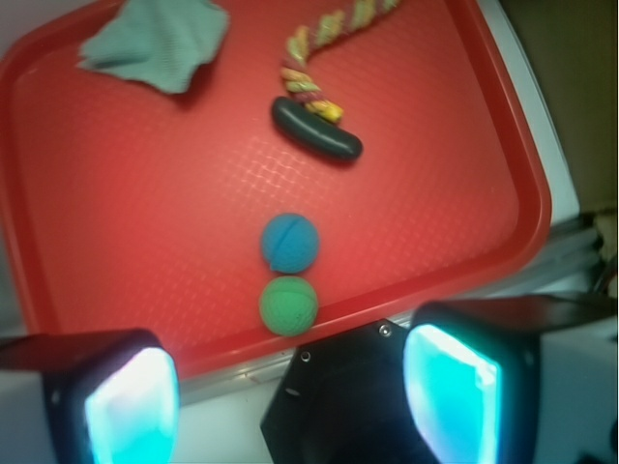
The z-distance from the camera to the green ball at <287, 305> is 202 mm.
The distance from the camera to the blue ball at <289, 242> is 206 mm.
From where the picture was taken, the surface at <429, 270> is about 241 mm away.
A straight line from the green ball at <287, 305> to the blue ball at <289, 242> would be 41 mm long.
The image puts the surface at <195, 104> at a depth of 242 mm.
